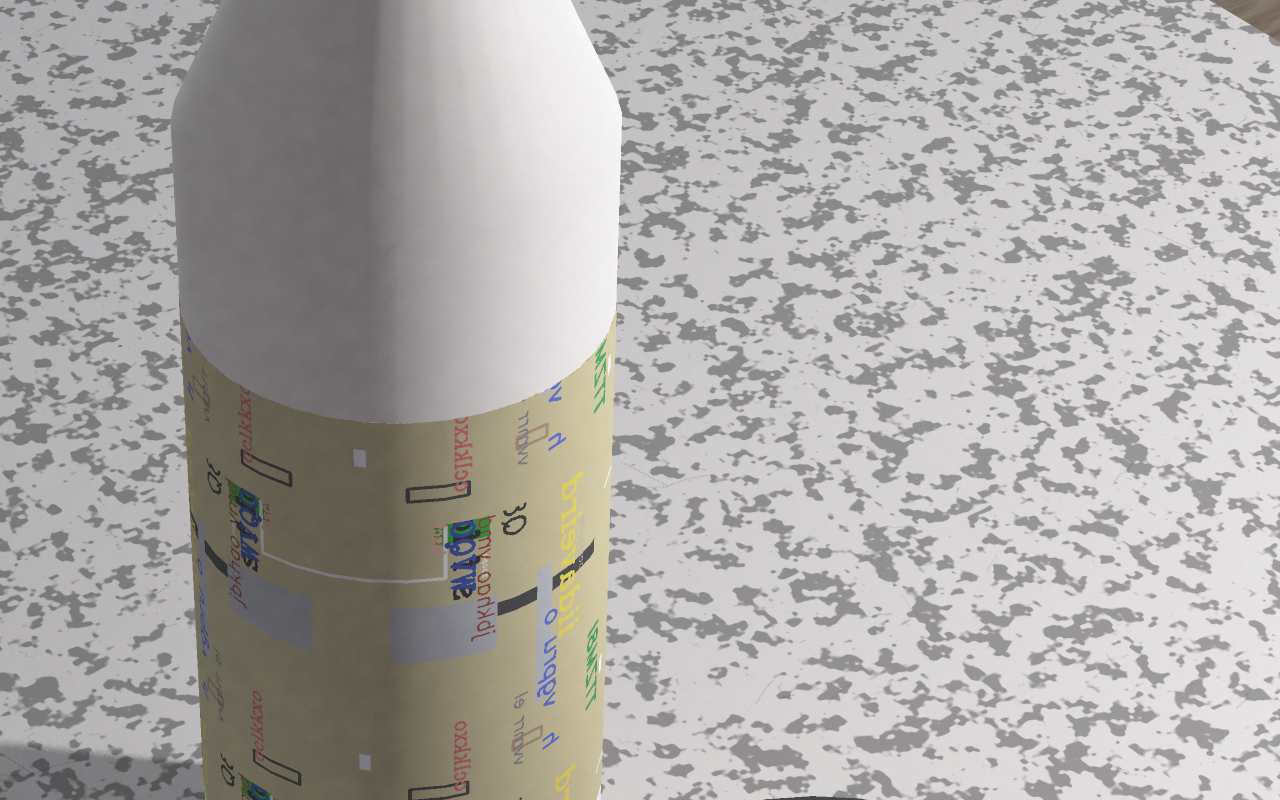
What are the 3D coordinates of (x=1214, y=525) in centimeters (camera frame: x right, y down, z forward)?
(13.0, 2.8, 86.4)

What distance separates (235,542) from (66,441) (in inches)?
8.66

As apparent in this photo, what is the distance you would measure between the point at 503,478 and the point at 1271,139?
1.319 ft

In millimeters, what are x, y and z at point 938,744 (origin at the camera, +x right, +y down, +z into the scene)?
(62, 72, 801)

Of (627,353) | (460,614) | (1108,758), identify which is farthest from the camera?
(627,353)

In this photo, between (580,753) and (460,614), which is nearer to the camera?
(460,614)

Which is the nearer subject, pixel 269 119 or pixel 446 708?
pixel 269 119

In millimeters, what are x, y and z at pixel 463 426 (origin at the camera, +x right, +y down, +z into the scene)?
(-29, 4, 639)

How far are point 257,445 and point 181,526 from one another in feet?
0.69

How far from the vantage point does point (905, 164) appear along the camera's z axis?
0.98 meters

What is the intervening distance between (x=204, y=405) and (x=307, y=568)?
3.3 centimetres

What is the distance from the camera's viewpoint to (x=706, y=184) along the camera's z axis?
971mm

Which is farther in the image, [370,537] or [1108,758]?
[1108,758]

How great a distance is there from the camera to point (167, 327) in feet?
3.00

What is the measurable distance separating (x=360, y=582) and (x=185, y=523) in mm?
204

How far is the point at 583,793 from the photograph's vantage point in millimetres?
714

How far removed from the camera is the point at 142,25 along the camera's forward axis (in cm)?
102.5

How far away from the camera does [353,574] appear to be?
2.151ft

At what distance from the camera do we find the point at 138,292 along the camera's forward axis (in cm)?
92.5

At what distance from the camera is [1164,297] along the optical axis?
0.94 metres

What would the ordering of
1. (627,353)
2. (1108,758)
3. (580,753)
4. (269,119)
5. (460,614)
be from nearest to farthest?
(269,119), (460,614), (580,753), (1108,758), (627,353)

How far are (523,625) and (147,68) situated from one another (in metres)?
0.38

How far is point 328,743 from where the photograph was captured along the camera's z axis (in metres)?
0.68
